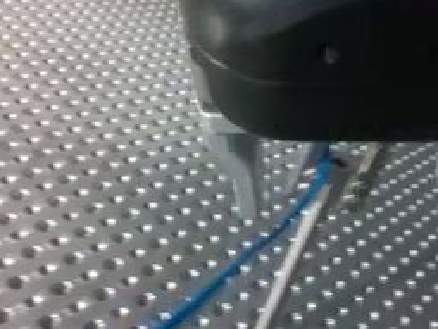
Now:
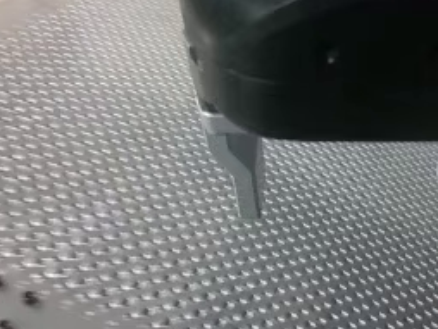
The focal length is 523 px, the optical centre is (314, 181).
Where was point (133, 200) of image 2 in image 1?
out of view
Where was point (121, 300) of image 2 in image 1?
out of view
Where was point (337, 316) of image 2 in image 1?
[176, 217]
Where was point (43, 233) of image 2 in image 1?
out of view
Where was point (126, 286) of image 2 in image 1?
out of view
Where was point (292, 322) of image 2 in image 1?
[92, 241]
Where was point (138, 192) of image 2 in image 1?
out of view
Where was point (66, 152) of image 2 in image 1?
out of view
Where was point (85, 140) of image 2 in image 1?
out of view
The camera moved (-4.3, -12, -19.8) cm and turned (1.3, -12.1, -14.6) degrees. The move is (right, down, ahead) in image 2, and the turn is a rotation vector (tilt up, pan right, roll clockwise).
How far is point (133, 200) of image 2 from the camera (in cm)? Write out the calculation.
In image 1: out of view, so can't triangulate
Depth by eye ≈ 53.8 cm
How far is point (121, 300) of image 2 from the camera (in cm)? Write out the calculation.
In image 1: out of view, so can't triangulate
Depth by eye ≈ 45.8 cm
